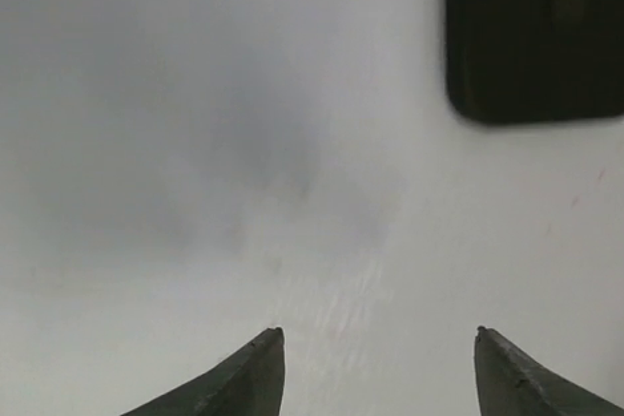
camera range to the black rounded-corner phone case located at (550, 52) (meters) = 0.17
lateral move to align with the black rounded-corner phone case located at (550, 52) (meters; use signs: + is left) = -0.06
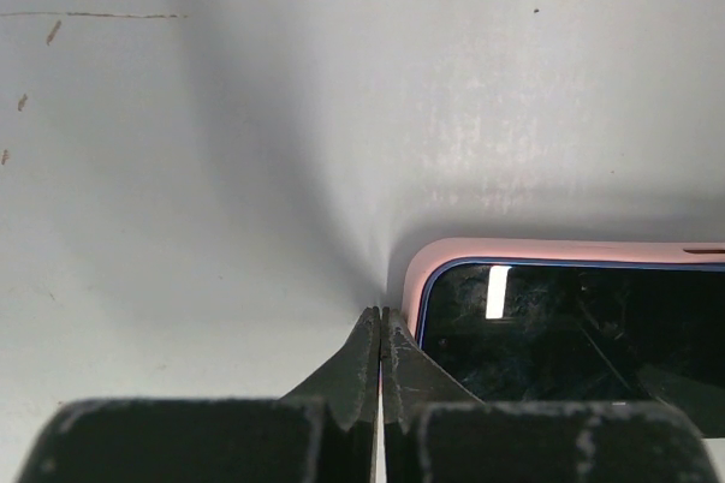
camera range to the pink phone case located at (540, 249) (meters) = 0.14
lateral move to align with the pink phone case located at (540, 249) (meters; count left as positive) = -0.05
